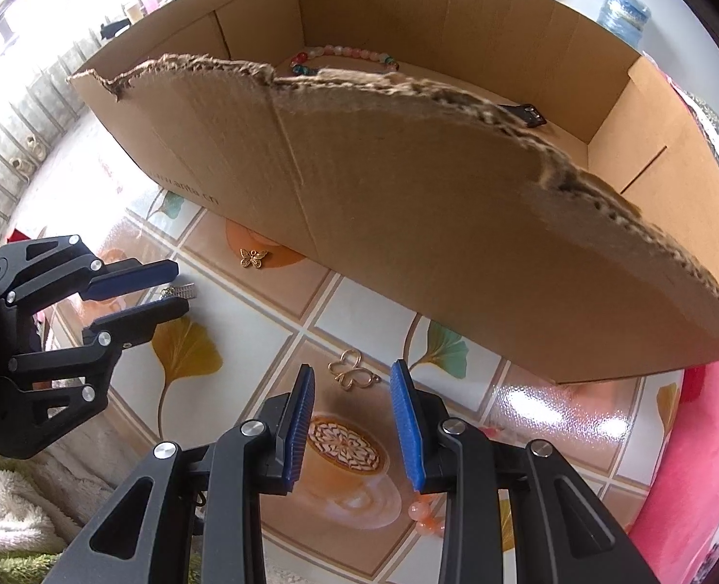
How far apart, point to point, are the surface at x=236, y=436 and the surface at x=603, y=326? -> 157 mm
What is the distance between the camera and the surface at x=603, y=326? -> 106 mm
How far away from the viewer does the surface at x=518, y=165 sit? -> 66 mm
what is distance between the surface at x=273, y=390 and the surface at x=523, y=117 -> 437 mm
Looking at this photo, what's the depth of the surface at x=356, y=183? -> 115 mm
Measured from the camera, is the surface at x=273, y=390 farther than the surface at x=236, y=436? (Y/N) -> Y
